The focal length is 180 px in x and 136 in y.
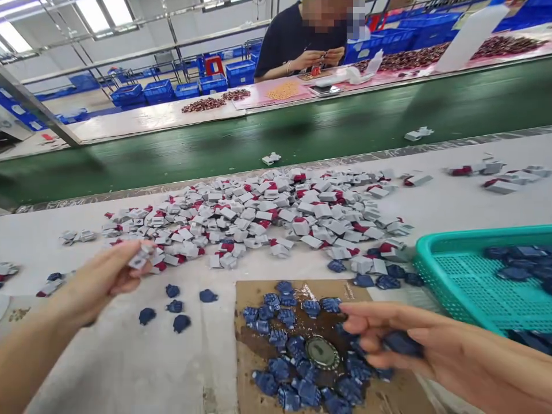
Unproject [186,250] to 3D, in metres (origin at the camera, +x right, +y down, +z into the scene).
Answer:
(-0.125, 0.083, 0.236)

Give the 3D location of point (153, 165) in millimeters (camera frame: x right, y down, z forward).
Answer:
(-377, -177, 496)

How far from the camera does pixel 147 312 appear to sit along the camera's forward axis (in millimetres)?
196

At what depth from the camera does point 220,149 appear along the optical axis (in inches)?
22.18

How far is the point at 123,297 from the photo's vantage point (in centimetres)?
20.5

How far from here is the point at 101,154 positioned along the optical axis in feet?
1.635

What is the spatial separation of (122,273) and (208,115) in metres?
0.770

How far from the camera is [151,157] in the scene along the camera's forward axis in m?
0.507

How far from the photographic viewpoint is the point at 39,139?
0.594 m

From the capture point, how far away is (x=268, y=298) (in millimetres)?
225

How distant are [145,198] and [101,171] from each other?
36.5cm

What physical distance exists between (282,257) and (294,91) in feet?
2.890

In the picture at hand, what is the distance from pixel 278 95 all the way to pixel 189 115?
0.368m

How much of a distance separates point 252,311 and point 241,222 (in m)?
0.149

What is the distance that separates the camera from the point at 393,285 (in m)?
0.267

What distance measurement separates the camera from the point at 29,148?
20.86 inches

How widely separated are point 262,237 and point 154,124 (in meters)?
0.781

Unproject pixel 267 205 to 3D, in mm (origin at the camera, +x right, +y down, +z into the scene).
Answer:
(-13, -2, 287)
